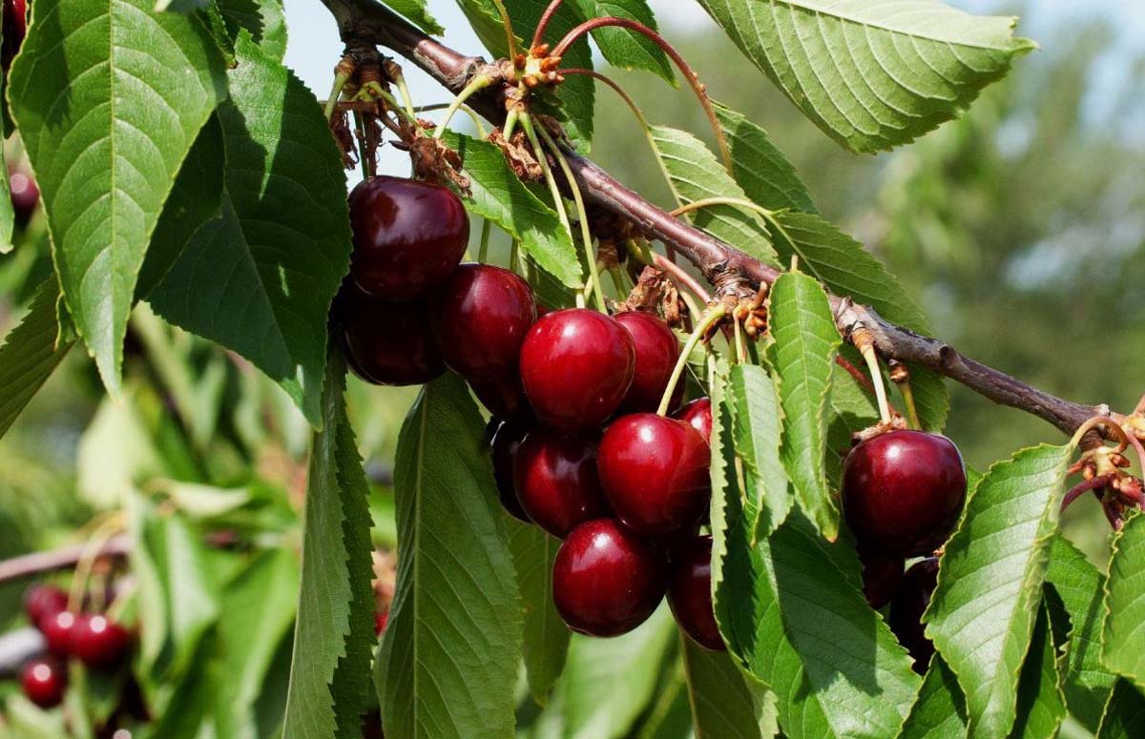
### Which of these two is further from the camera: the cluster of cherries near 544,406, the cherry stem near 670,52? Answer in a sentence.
Ranking the cluster of cherries near 544,406 and the cherry stem near 670,52 by depth, the farther comes out as the cherry stem.

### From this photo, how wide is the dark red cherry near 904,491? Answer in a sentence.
Edge to edge, the dark red cherry near 904,491 spans 2.5 cm.

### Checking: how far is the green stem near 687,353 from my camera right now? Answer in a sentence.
Relative to the camera, the green stem near 687,353 sits at a depth of 35.2 cm.

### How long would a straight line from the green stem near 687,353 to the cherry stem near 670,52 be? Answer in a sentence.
Going straight from the green stem near 687,353 to the cherry stem near 670,52 covers 9.0 cm.

